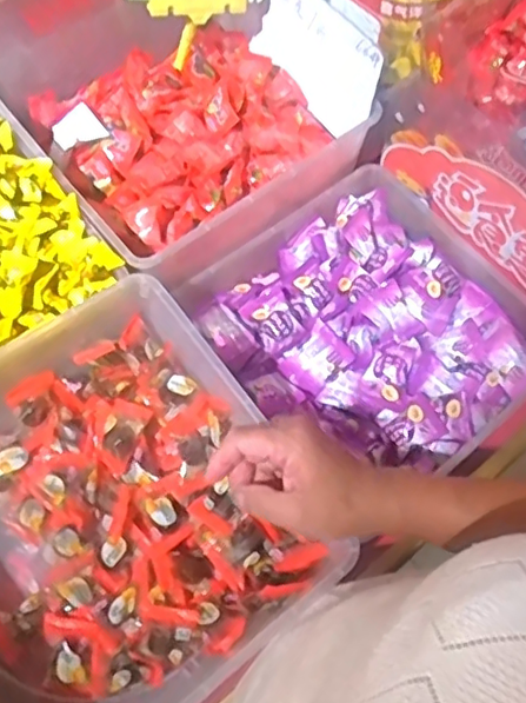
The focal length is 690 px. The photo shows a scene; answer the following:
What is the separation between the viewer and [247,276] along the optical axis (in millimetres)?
716

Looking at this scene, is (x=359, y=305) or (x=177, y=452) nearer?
(x=177, y=452)

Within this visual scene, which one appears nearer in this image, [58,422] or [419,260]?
[58,422]

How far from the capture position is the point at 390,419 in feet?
2.192

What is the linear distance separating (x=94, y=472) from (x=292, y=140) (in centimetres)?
39.0

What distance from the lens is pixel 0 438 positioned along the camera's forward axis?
0.614m

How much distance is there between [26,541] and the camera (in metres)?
0.612

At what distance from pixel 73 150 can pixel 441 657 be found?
0.610 metres

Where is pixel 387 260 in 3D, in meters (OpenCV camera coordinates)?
(0.130, -0.095, 0.711)

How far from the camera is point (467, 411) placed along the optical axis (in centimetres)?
64.7

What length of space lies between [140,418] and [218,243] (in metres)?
0.202

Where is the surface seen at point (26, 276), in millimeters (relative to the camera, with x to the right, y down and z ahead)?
(-193, -62, 569)

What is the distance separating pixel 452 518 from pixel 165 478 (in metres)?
0.253

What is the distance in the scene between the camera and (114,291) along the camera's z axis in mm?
586

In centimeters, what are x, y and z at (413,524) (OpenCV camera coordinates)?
(10.2, 11.6, 46.6)

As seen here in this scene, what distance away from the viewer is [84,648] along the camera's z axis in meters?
0.581

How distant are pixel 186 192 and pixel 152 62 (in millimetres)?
172

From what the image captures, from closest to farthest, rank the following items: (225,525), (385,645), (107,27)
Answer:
(385,645) → (225,525) → (107,27)

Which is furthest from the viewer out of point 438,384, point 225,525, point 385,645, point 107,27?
point 107,27

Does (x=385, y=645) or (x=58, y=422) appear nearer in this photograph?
(x=385, y=645)

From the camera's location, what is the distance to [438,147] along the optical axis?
63.4 centimetres

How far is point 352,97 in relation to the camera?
68.6 cm

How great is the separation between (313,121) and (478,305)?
26.4cm
